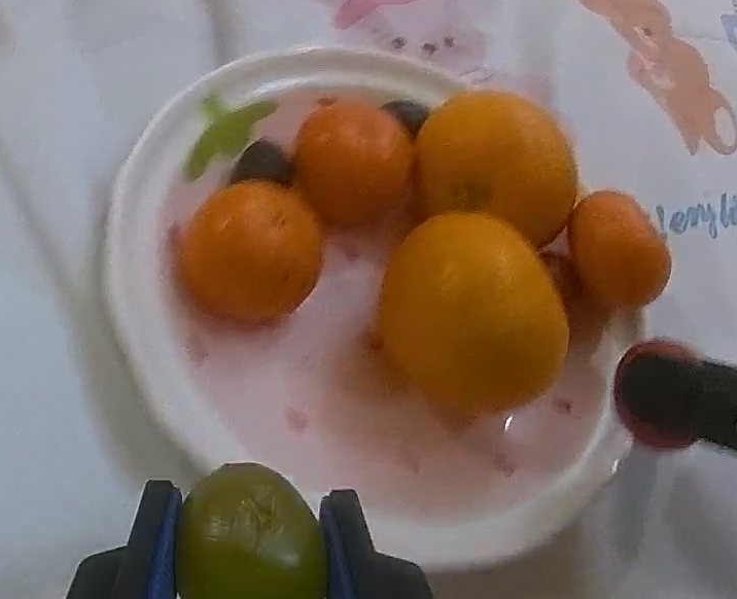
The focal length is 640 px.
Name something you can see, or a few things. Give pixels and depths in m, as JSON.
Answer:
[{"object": "white plate", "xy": [142, 324], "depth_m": 0.169}, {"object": "green fruit", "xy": [250, 563], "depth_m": 0.098}]

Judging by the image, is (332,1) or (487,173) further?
(332,1)

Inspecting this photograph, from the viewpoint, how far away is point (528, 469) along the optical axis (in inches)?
7.97

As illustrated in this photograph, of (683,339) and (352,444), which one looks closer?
(352,444)

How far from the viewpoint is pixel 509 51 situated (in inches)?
11.69

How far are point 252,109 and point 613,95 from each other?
0.190 meters

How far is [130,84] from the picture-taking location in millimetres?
218

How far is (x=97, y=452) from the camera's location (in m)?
0.160

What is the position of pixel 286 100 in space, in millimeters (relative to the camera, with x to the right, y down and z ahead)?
(-29, -77, 235)

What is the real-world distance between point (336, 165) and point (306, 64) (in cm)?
5.6

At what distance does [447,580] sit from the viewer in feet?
0.612

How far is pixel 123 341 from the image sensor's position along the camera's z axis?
162 mm

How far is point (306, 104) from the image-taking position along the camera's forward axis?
24.0 cm

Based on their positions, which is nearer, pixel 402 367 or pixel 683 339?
pixel 402 367

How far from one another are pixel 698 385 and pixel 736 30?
1.309 feet

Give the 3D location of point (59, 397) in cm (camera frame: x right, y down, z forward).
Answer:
(-8.6, 2.7, 16.2)

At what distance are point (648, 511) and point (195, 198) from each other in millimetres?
202

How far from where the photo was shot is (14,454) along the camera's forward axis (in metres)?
0.148
